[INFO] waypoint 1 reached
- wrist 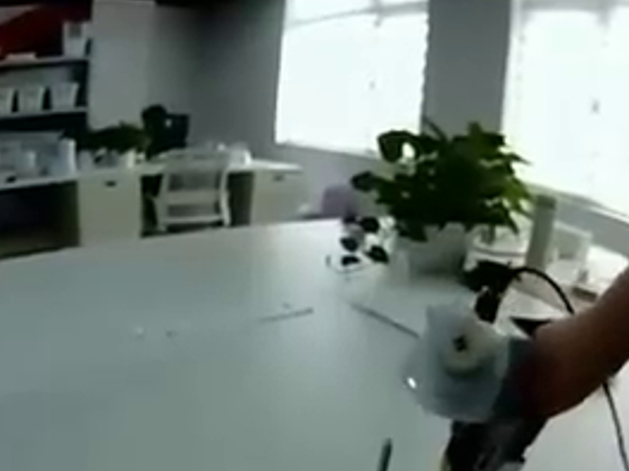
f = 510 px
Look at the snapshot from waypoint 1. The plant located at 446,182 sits 1.17 meters from the camera.
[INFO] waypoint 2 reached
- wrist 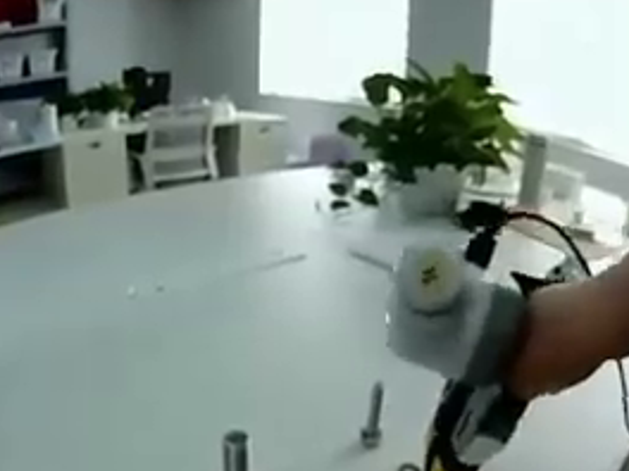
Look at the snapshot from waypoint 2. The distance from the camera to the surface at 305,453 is 0.40 meters.
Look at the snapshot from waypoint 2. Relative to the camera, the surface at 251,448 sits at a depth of 0.40 meters.
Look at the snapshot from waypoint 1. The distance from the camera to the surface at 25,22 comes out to 4.48 meters.
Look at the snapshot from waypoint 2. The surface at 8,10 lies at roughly 3.84 meters from the camera.
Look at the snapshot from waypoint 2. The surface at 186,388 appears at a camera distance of 0.47 meters.
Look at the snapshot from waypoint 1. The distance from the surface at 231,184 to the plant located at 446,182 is 3.44 meters.
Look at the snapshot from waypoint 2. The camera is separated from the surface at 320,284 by 0.73 meters.
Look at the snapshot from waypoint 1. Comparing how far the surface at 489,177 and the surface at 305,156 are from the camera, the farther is the surface at 305,156.
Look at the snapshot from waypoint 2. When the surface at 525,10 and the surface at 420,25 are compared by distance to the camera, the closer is the surface at 525,10.
